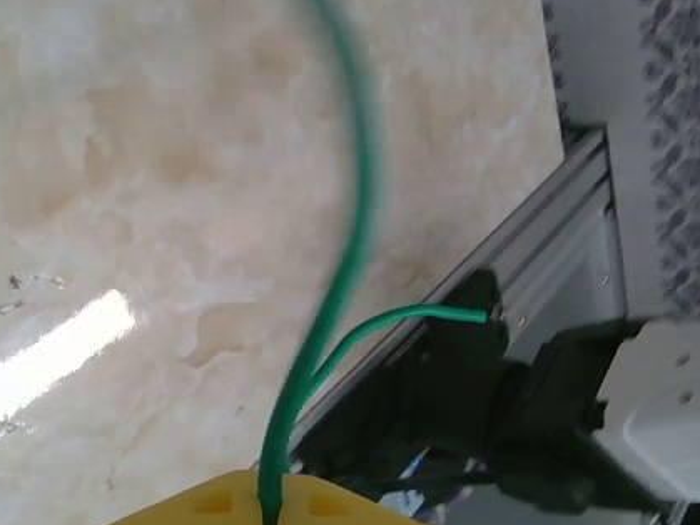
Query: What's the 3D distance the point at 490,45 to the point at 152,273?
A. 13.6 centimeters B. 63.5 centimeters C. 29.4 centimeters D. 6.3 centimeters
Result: C
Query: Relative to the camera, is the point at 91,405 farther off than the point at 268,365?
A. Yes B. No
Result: B
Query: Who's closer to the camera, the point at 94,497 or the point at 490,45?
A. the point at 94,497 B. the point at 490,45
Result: A
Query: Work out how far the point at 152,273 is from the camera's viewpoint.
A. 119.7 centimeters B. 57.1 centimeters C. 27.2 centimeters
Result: C
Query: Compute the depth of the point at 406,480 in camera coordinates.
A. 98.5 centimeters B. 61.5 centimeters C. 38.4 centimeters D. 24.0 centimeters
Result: C
